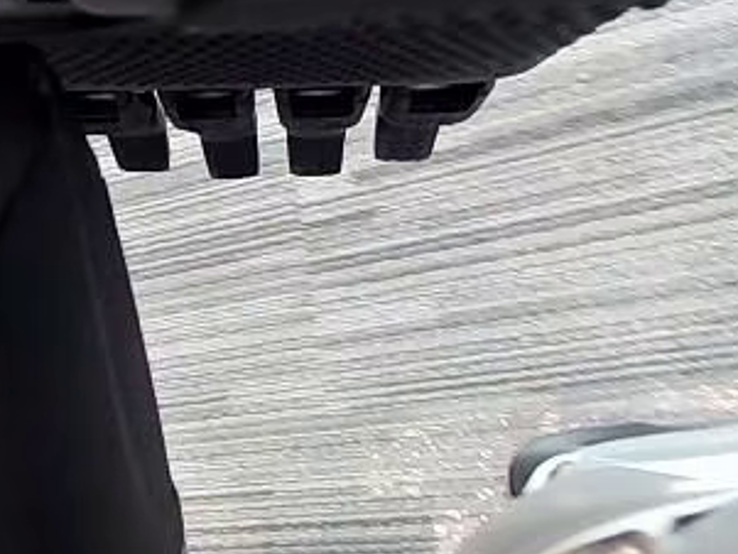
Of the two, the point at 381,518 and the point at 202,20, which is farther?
the point at 381,518

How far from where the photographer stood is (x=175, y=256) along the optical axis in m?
0.61

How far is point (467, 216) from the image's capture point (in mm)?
575

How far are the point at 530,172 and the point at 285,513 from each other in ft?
1.04

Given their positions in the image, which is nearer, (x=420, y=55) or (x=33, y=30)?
(x=33, y=30)

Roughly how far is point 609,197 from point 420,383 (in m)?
0.19

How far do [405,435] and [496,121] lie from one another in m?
0.25

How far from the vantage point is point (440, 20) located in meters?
0.07

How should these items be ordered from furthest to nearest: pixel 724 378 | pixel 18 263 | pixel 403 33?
pixel 724 378
pixel 403 33
pixel 18 263

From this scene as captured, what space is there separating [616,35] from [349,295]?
0.27 metres

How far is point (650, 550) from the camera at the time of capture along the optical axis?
0.19 meters

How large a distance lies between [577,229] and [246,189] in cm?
25.6

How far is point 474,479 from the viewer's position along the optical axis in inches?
21.71

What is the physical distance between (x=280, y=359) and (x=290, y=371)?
0.01 meters

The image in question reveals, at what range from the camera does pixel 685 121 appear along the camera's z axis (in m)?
0.56

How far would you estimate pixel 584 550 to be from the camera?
0.712 ft

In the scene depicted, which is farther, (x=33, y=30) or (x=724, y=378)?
(x=724, y=378)

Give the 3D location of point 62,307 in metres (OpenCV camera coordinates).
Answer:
(-0.023, 0.002, 0.052)

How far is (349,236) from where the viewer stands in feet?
1.94

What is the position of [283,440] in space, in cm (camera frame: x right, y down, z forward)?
(-6.7, 12.9, 57.7)

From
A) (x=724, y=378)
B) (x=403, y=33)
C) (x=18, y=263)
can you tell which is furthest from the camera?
(x=724, y=378)

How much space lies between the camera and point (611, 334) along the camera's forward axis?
54.8 centimetres

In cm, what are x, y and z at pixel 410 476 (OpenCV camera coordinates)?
(2.9, 14.8, 55.8)
